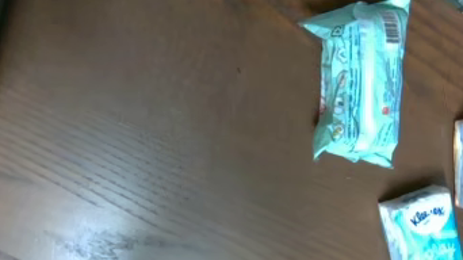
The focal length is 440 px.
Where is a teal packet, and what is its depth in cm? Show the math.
Pixel: (362, 30)
Endpoints: (343, 156), (356, 3)
Size in pixels = √((356 - 343)² + (156 - 3)²) = 154 px
Physical size ≈ 10.8 cm
Distance from the camera = focal length · physical size / size in pixels = 440 · 10.8 / 154 = 30.9 cm
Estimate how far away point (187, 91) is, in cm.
33.4
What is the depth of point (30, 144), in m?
0.334
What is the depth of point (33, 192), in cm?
34.2
